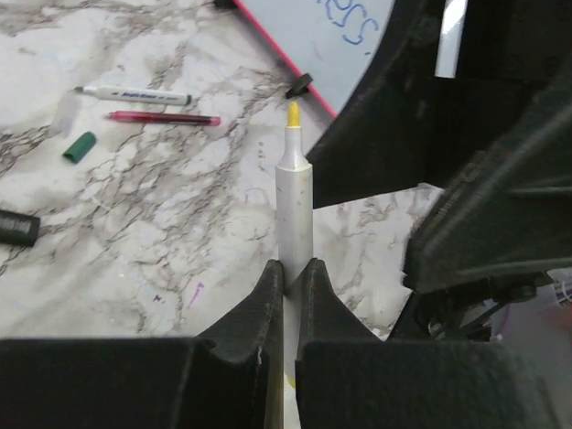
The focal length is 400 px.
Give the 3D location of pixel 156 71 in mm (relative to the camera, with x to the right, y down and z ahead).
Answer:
(-139, -156, 444)

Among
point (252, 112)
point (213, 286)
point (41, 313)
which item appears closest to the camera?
point (41, 313)

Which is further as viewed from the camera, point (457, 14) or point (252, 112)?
point (252, 112)

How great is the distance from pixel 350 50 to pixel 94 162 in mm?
352

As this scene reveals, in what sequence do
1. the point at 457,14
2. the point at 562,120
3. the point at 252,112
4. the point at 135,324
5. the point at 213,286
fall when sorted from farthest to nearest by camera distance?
the point at 252,112
the point at 213,286
the point at 135,324
the point at 457,14
the point at 562,120

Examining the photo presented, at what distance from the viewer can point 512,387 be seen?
0.030 meters

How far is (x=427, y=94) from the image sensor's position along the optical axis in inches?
6.59

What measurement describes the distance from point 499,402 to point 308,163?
4.35 inches

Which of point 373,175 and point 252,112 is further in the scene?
point 252,112

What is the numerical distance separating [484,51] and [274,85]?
16.27 inches

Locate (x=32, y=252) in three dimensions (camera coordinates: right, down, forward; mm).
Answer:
(-188, 29, 308)

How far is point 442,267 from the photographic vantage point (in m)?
0.098

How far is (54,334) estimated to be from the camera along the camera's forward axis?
293 millimetres

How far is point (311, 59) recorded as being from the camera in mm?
536

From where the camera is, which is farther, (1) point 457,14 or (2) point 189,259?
(2) point 189,259

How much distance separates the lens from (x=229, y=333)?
81 millimetres

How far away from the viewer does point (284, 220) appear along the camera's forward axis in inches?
5.38

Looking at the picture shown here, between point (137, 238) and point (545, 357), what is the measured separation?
661mm

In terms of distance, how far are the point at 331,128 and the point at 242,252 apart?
0.881 ft

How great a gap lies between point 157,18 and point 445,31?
1.362 feet

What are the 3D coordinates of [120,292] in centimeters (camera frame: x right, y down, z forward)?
(-13.2, 6.3, 32.8)

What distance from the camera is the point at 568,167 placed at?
110 mm

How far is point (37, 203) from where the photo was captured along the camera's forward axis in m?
0.324
